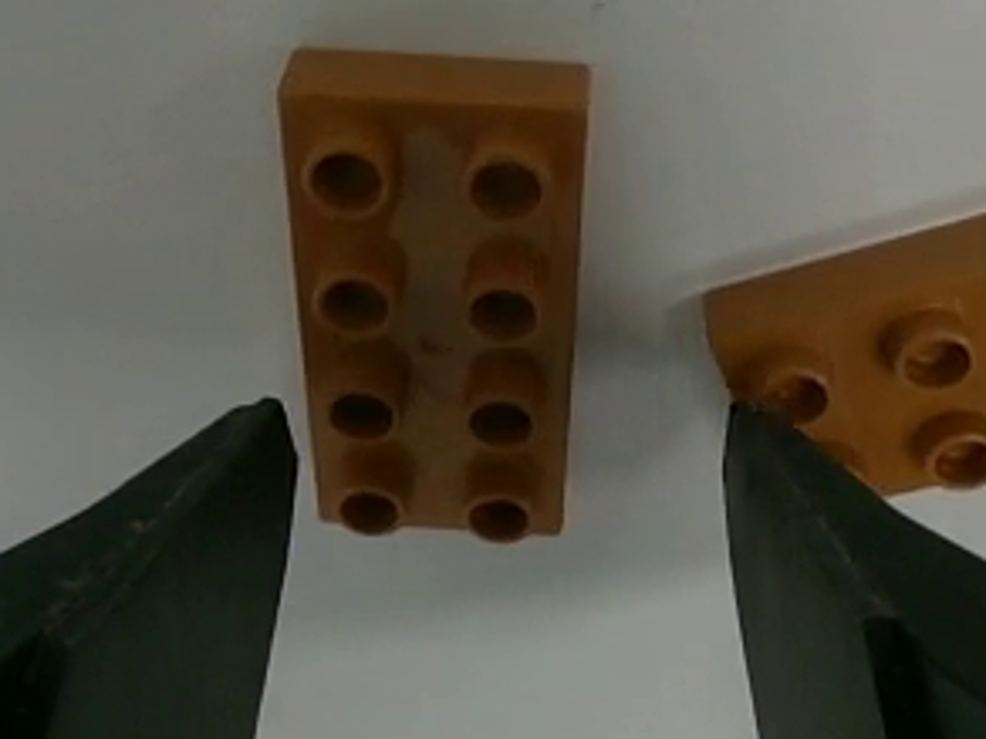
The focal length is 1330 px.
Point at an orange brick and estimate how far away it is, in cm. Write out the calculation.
Location: (433, 167)
Edge pixels: (297, 288), (574, 303)
Apparent span = √((574 − 297)² + (303 − 288)²) = 277 px
Real span ≈ 3.1 cm
Distance = focal length × real span ÷ apparent span = 1330 × 3.1 ÷ 277 = 14.9 cm
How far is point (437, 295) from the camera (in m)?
0.15
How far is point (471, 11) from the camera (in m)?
0.14
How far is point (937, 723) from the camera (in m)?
0.07
